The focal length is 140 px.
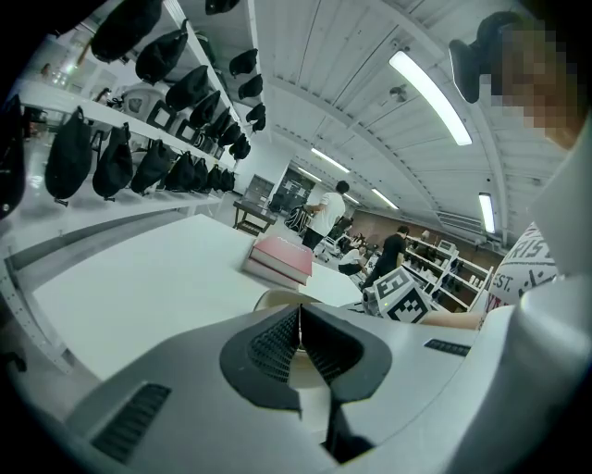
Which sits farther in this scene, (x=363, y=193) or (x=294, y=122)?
(x=363, y=193)

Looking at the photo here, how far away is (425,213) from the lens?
3434 mm

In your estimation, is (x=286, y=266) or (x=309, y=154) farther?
(x=309, y=154)

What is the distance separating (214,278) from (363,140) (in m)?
3.105

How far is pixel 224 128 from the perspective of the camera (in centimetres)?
80.3

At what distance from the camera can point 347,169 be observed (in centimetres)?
347.3

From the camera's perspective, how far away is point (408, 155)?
205.4 cm

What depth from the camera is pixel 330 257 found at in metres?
4.148

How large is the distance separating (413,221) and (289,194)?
421.9 cm

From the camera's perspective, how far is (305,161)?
14.101 feet

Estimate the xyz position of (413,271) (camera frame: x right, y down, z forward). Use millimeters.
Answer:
(3186, 992, 3076)

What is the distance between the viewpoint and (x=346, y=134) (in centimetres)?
259.4

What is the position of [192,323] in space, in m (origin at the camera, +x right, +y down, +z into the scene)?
(-0.155, 0.132, 0.159)

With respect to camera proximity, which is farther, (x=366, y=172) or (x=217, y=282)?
(x=366, y=172)

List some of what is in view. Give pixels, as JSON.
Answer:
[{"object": "white panelled ceiling", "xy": [324, 66]}]

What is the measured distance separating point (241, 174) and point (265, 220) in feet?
12.137

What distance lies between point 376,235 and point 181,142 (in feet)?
16.884

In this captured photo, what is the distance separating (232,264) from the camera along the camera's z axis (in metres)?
0.351
